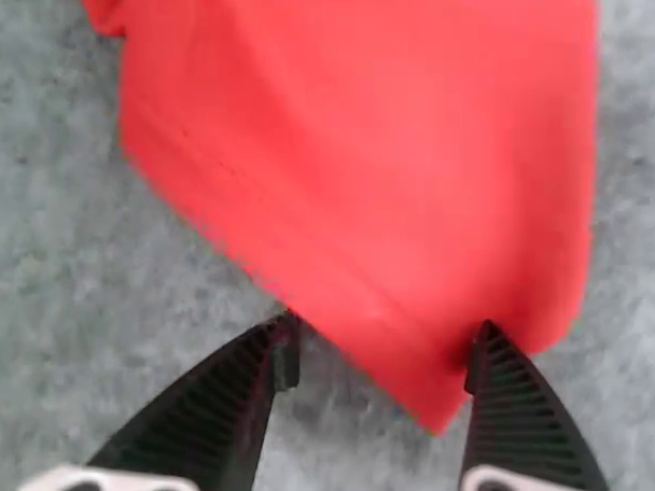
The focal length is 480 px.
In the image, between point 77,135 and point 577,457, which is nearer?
point 577,457

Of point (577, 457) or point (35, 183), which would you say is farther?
point (35, 183)

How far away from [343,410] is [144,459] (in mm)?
58

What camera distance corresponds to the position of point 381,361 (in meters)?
0.118

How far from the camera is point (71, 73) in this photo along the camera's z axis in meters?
0.103

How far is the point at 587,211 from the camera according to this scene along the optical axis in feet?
0.368

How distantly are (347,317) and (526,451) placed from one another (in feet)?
0.154

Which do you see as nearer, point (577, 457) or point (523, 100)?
point (577, 457)

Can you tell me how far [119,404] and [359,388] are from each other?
6.1cm

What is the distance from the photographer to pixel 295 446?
0.422 feet

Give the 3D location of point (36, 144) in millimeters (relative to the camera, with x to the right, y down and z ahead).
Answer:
(-63, -22, 106)

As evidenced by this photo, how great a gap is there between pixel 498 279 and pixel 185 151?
0.076 m

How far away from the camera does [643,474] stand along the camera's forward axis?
0.138 m

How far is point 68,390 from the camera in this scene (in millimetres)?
121

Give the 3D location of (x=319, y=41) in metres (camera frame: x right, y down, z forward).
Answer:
(-0.002, -0.043, 0.102)

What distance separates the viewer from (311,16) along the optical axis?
3.95 inches

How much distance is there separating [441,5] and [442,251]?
5.2 cm

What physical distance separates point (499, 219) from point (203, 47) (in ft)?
0.242

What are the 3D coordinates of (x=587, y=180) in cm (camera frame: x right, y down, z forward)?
(5.9, -1.5, 11.0)

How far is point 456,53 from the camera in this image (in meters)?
0.104

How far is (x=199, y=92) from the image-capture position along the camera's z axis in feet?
0.340
